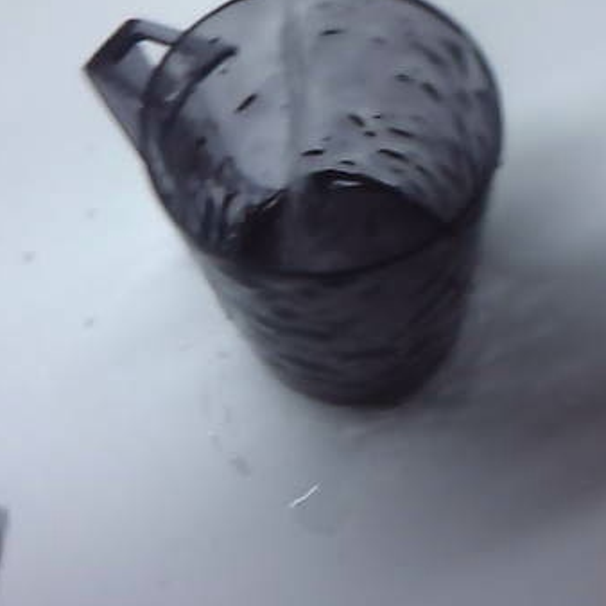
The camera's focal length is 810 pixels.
If a person has spotted the small handle located at 135,67, is looking rightward in the picture the right advice for finding the dimpled tumbler located at 332,190?
yes
If the robot must leave behind whichever item appears nearer the top of the photo, which of the stream located at 303,13 or the dimpled tumbler located at 332,190 does it take?
the dimpled tumbler
Would the claim 'the dimpled tumbler located at 332,190 sits to the left of the small handle located at 135,67 from the camera's view' be accurate?
no
